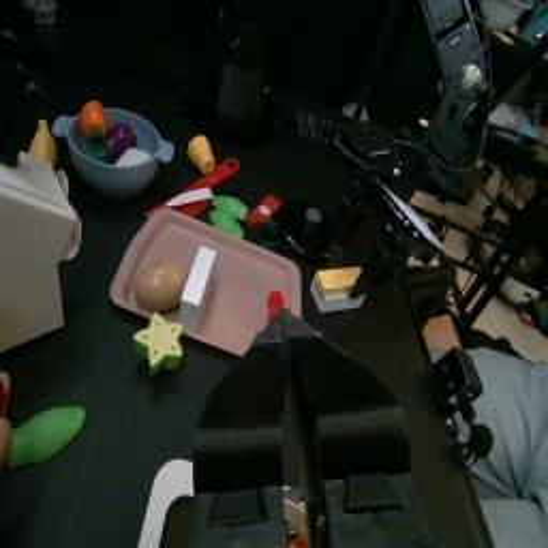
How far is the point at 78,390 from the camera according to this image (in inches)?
13.27

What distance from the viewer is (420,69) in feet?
2.662

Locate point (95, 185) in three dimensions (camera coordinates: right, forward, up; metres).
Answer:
(-0.257, 0.476, 0.098)

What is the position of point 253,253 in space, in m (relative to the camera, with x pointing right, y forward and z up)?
(-0.032, 0.509, 0.026)

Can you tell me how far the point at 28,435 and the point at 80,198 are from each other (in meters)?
0.279

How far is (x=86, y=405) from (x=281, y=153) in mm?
522

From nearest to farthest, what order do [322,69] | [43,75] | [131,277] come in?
[131,277] < [43,75] < [322,69]

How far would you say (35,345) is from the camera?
0.349 meters

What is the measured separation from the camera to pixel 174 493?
0.304m

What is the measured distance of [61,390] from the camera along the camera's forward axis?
0.332 m

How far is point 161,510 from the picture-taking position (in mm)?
294

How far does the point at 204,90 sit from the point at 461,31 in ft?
1.576

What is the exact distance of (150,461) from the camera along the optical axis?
321 mm

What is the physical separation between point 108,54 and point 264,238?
50.5 cm

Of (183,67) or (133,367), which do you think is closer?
(133,367)

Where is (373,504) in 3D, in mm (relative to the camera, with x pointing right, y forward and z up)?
(16, 55, -28)

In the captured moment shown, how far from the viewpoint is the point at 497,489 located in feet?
1.854

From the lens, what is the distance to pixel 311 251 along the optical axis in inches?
21.42

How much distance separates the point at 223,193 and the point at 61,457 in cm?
37.7

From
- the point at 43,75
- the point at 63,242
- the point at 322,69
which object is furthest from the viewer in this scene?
the point at 322,69

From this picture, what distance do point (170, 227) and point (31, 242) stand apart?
21.5 cm

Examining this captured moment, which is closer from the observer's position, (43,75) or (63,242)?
(63,242)

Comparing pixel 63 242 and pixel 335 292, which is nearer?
pixel 63 242
